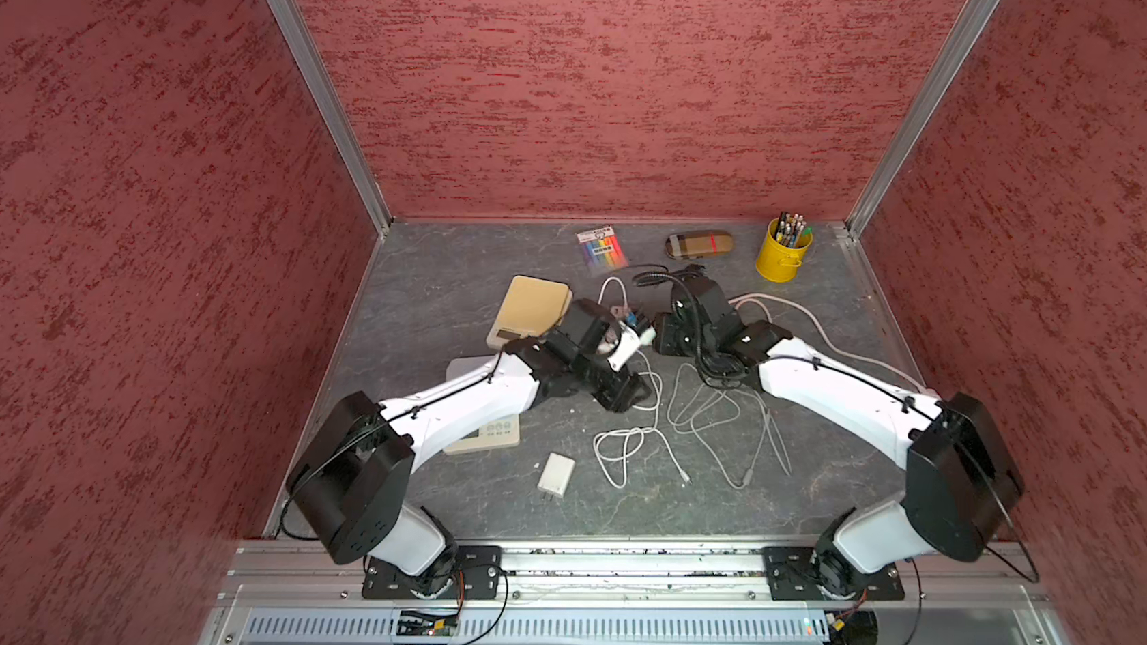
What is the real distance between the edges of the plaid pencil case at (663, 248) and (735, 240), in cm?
17.5
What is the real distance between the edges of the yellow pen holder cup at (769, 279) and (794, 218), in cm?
17.6
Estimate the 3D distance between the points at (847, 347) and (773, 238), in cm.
27.1
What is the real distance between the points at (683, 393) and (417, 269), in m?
0.66
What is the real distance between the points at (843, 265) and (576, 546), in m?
0.84
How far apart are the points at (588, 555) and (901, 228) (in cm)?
94.1
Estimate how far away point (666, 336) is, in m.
0.78
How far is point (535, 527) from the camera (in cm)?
80.2
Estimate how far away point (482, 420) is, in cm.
55.0
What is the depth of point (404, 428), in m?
0.47
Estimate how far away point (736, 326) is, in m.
0.67
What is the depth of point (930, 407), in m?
0.47
